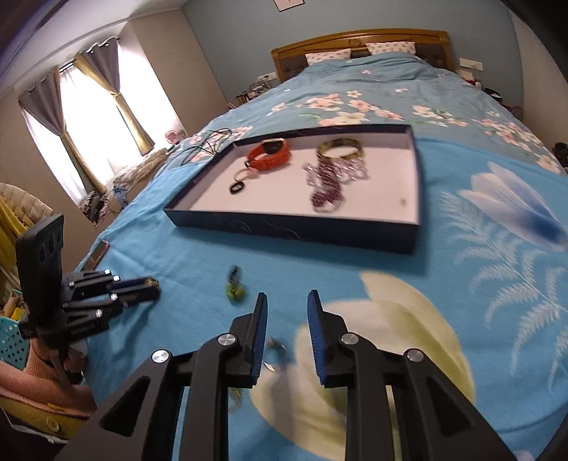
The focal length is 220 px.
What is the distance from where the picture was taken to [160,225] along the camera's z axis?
30.3 cm

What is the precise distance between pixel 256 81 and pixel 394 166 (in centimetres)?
269.5

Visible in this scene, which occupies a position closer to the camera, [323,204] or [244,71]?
[323,204]

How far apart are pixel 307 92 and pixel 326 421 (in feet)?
3.42

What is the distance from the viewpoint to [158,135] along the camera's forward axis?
204.9 cm

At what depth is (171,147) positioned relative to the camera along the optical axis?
2107 millimetres

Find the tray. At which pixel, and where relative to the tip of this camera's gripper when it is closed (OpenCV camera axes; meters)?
(295,227), offset (0.007, -0.051, 0.046)

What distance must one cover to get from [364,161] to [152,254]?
30.2cm

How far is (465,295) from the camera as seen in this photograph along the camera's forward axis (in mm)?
106

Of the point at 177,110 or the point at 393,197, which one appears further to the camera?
the point at 177,110

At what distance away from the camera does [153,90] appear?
1.69 meters

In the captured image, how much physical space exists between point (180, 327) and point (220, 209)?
0.16 m

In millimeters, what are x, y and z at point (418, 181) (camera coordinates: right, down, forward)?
(115, -55, 157)

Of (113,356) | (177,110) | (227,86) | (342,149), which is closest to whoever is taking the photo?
(113,356)

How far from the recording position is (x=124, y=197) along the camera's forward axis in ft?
5.53

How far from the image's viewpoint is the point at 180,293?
195 millimetres

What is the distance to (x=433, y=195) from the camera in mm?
170

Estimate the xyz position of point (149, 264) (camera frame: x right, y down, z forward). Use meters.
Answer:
(-0.179, 0.025, 0.248)
